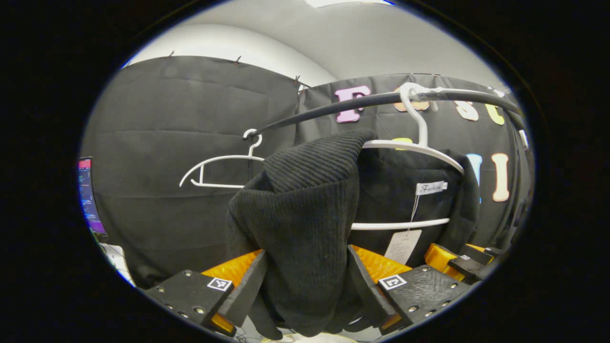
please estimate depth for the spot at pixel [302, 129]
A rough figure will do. About 119 cm
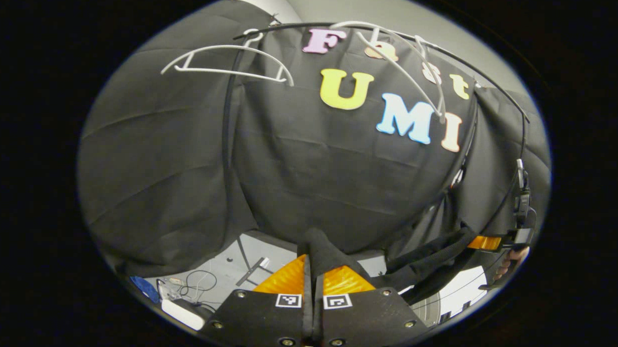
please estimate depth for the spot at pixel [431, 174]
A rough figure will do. About 87 cm
